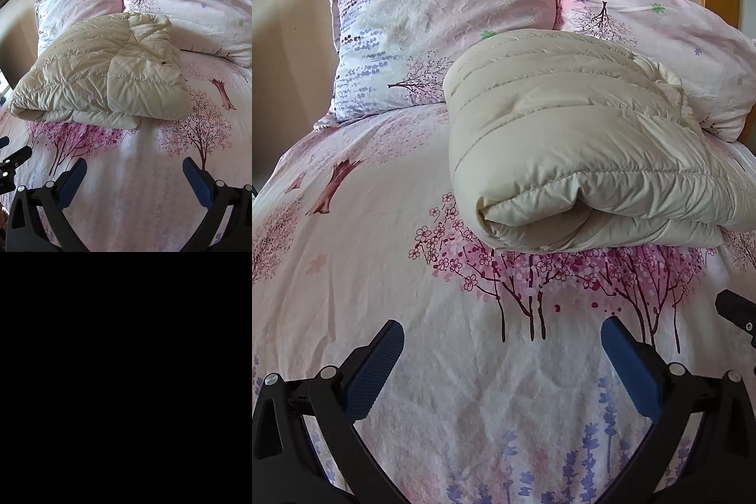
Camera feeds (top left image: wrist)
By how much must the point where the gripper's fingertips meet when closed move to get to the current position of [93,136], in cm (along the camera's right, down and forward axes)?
(-5.1, -2.5, 1.6)

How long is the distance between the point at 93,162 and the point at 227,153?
0.17 metres

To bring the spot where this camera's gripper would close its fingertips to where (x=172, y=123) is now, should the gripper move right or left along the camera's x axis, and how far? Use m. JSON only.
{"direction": "right", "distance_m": 0.050}

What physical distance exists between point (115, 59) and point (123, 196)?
5.30 inches

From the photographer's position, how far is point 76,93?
100 millimetres

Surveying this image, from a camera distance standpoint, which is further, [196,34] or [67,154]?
[196,34]

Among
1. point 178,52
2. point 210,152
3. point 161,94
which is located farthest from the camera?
point 178,52

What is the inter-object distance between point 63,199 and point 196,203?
4.72 inches

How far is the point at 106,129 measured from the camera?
0.484 ft

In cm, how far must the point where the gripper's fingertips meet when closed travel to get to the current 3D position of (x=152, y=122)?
5.3

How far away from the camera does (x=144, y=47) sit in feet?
0.45

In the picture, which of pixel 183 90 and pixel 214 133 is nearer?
pixel 183 90

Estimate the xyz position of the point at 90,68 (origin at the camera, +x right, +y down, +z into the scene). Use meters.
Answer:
(-0.033, -0.053, 0.098)

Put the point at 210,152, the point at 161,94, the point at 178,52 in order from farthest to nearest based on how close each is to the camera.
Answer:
the point at 178,52 → the point at 210,152 → the point at 161,94

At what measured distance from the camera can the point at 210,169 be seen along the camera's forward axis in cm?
10.5

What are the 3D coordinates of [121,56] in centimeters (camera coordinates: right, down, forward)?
(-0.6, -7.4, 11.1)

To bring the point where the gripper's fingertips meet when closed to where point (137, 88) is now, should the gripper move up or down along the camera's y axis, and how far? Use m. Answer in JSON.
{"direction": "up", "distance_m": 0.070}

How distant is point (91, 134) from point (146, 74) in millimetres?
96

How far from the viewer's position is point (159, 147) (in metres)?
0.13

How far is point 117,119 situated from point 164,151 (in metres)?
0.06

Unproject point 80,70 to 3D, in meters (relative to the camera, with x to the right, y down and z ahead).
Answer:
(-0.044, -0.052, 0.098)

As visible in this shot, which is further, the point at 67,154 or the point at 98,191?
the point at 67,154

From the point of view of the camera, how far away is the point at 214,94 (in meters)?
0.18

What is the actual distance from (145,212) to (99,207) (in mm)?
45

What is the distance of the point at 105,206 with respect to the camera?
9.5cm

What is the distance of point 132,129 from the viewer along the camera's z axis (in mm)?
142

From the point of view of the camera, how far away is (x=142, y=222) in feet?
0.27
